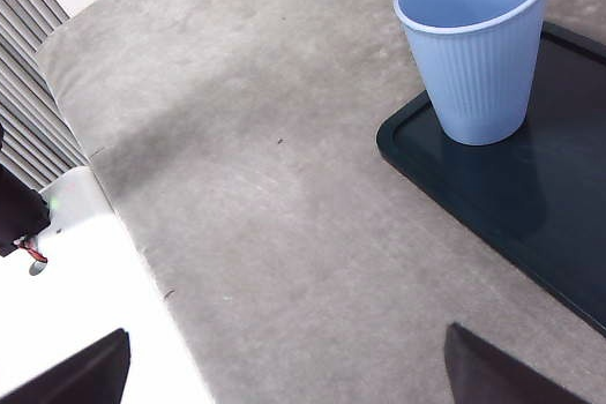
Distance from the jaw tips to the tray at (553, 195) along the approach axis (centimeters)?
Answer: around 19.3 cm
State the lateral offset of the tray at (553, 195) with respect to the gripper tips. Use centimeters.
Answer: right 15.9 cm
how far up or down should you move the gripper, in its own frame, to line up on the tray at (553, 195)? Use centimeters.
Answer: down 2.9 cm
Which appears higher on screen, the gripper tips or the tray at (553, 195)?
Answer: the tray at (553, 195)
